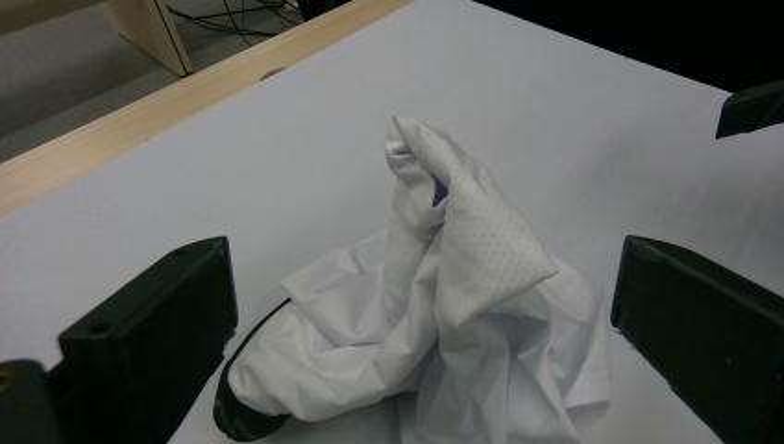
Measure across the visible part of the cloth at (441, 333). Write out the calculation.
Actual span ≈ 13.5 cm
Edge pixels: (325, 256), (568, 418)
Apparent span = √((568 − 325)² + (418 − 256)²) = 292 px
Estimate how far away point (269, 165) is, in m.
0.329
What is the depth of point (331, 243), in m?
0.281
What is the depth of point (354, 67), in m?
0.419
